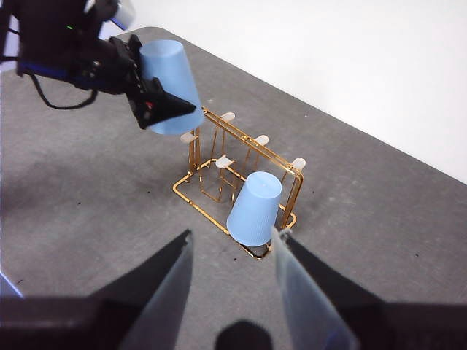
How wide should I open the fingers to get around the blue cup at column 252, row 218 in metres? No need to be exact. Format: JSON
Answer:
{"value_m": 0.07}
What is the distance between the camera and the blue cup at column 252, row 218 in metres? No need to be exact. Format: JSON
Answer:
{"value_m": 0.50}
Need the blue cup at column 252, row 218's length. (in metres) No need to be exact. Format: JSON
Answer:
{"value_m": 0.12}
